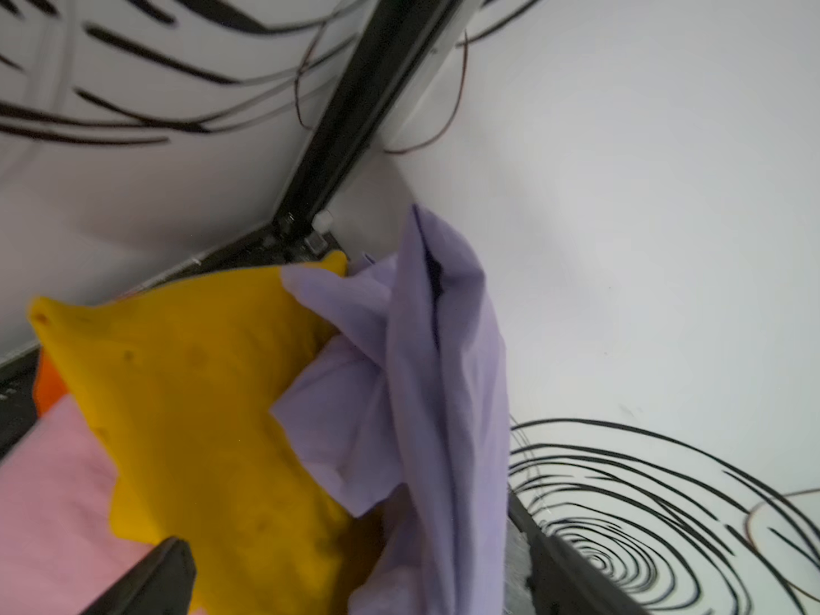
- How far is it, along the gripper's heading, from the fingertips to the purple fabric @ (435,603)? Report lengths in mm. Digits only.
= 6
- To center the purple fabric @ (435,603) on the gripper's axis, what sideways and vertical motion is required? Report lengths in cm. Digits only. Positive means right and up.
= 2.3, -3.1
